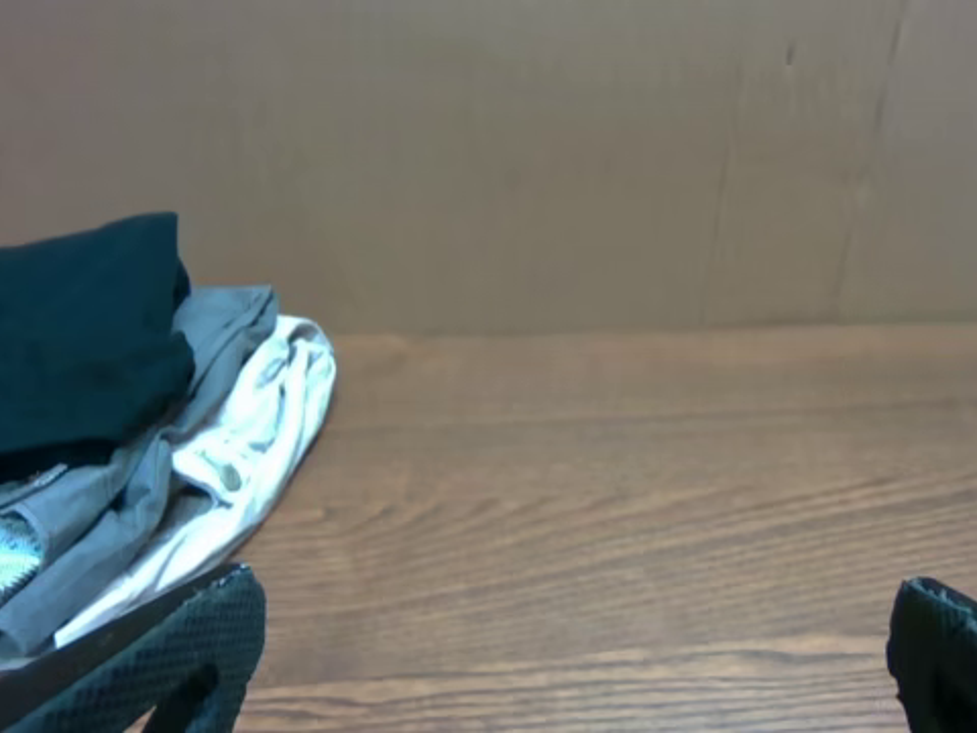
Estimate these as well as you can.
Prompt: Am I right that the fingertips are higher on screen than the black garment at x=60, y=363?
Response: No.

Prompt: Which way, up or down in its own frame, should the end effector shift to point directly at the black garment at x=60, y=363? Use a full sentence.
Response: For pointing at the black garment at x=60, y=363, the required vertical shift in the end effector's frame is down.

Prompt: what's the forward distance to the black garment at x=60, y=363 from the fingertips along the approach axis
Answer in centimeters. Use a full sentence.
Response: In the gripper's forward direction, the gap from the tips to the black garment at x=60, y=363 measures 22.3 cm.

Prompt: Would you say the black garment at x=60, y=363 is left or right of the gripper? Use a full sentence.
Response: Measured against the claw, the black garment at x=60, y=363 lies left.

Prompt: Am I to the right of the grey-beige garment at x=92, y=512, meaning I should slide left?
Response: yes

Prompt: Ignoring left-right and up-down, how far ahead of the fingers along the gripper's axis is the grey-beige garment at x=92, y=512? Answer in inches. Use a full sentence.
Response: The grey-beige garment at x=92, y=512 lies ahead of the gripper tips, along the gripper axis, by 6.8 in.

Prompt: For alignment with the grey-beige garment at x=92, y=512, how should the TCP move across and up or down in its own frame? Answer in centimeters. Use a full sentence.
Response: To line the gripper up with the grey-beige garment at x=92, y=512 in its own frame, it should move 22.6 cm left and 12.1 cm down.

